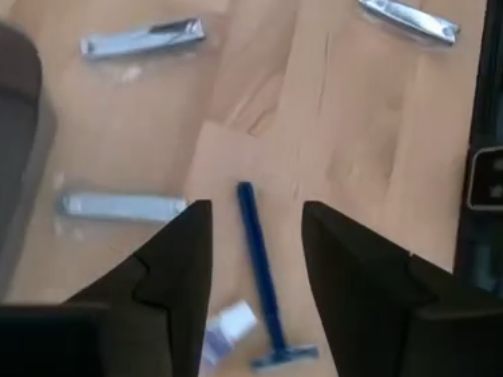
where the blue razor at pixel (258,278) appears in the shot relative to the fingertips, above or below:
Below.
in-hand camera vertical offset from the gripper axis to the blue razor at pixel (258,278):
12 centimetres down.
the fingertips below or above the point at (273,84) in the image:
Below.
